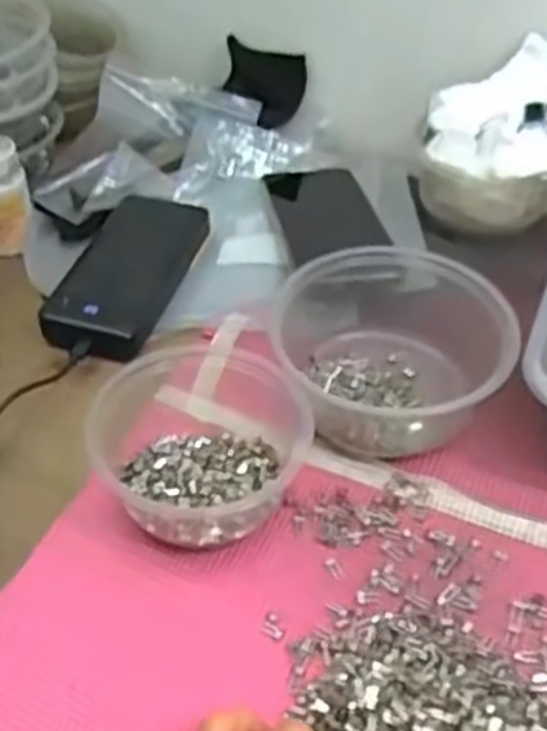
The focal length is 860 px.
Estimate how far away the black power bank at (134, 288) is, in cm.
61.9
